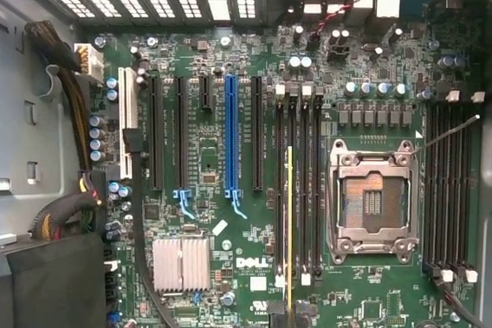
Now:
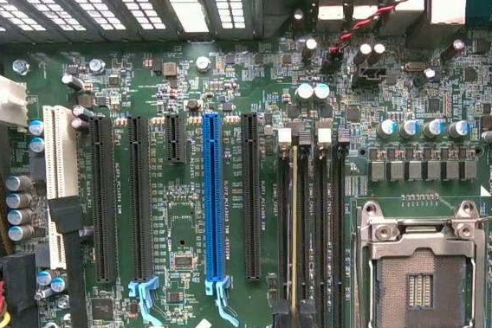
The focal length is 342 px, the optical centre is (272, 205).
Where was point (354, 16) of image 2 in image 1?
[328, 11]
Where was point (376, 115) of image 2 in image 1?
[343, 80]
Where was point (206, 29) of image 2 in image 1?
[228, 18]
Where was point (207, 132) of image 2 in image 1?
[228, 88]
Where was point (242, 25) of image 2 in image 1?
[253, 16]
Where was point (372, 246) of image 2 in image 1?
[339, 169]
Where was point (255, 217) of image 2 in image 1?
[260, 148]
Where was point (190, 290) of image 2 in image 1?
[213, 199]
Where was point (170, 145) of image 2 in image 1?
[202, 96]
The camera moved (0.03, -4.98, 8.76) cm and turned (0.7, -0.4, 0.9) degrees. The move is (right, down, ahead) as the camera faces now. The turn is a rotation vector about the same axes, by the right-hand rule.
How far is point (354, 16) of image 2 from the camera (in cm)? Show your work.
Match in image 1: (328, 11)
Lens distortion: small
Corrected for the turn = (328, 11) rotated by (-0.7, 0.4, -0.9) degrees = (327, 15)
Parallax in x = 327 - 354 = -27 px
Pixels from centre = 327 - 272 = 55 px
Depth = (focal length · move right - pixels from centre · move ahead) / parallax = (342 · 0.03 - 55 · 8.76) / (-27) = (10.26 - 481.8) / (-27) = -471.54 / (-27) = 17.5 cm
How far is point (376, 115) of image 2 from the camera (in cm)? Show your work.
Match in image 1: (343, 80)
Lens distortion: small
Corrected for the turn = (343, 80) rotated by (-0.7, 0.4, -0.9) degrees = (343, 83)
Parallax in x = 343 - 376 = -33 px
Pixels from centre = 343 - 272 = 71 px
Depth = (focal length · move right - pixels from centre · move ahead) / parallax = (342 · 0.03 - 71 · 8.76) / (-33) = (10.26 - 621.96) / (-33) = -611.7 / (-33) = 18.5 cm
